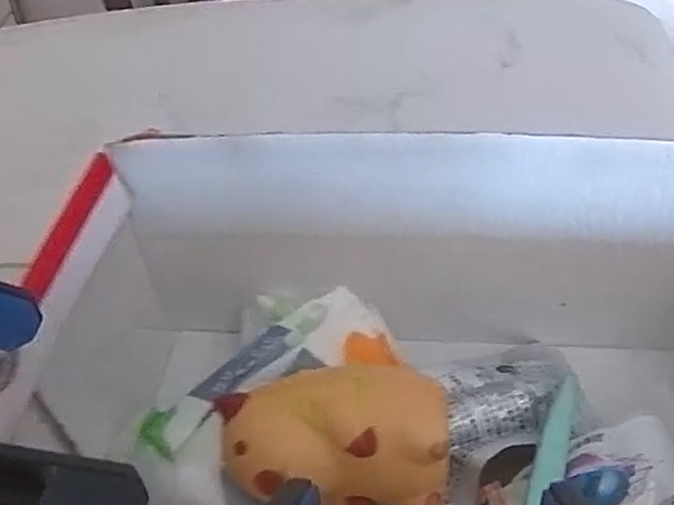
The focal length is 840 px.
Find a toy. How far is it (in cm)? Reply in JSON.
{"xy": [361, 431], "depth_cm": 24.8}
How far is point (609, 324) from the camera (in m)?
0.344
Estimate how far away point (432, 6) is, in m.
0.582
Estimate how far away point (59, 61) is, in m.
0.589
